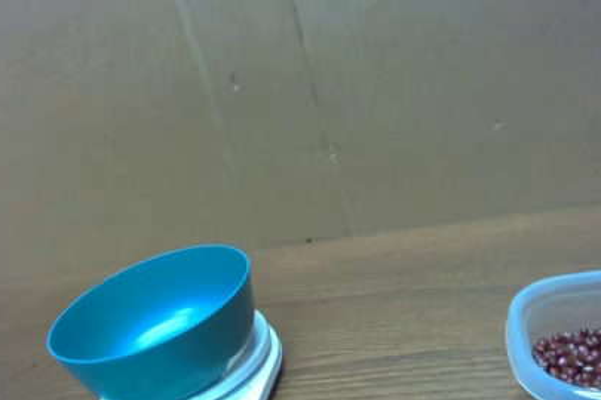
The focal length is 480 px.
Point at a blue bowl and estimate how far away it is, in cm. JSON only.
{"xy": [113, 328], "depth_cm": 44.0}
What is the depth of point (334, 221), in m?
0.644
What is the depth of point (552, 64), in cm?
48.4
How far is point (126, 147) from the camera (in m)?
0.675
